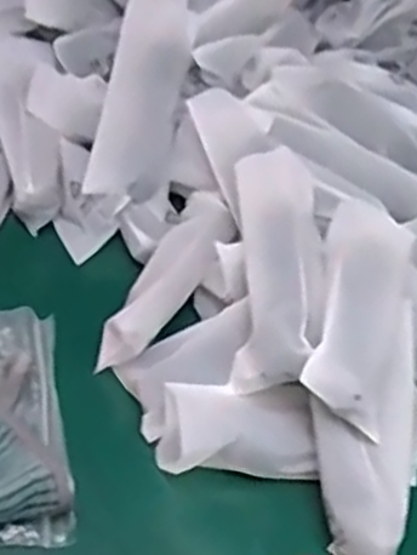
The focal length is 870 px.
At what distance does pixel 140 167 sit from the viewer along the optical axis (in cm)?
56.0

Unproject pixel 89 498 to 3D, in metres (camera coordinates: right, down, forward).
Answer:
(-0.077, 0.142, 0.548)

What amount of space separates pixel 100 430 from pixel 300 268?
176mm

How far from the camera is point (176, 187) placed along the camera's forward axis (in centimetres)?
58.5

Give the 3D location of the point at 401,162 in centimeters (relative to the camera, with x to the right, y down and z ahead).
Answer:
(13.4, -7.9, 62.2)

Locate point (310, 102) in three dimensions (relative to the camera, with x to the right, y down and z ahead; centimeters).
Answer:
(6.9, -11.7, 60.4)

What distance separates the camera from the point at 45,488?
0.429 meters

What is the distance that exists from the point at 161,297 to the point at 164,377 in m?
0.053

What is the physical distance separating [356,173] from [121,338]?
216mm

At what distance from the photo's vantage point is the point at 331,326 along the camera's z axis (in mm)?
449

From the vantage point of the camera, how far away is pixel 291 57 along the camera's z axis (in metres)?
0.628

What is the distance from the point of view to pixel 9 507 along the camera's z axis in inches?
16.69

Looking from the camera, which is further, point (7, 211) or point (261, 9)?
point (261, 9)

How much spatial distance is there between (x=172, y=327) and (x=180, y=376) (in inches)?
1.57

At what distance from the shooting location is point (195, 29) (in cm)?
61.0

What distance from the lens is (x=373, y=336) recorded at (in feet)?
1.509

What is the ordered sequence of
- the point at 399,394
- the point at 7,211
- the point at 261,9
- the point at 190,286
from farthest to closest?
the point at 261,9 → the point at 7,211 → the point at 190,286 → the point at 399,394

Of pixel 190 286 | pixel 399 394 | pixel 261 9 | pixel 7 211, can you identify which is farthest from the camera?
pixel 261 9

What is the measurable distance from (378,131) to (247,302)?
0.201 meters

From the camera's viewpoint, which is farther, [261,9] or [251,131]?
[261,9]

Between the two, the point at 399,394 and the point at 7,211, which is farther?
the point at 7,211

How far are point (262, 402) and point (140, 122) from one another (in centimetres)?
20.3

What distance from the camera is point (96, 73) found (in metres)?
0.625
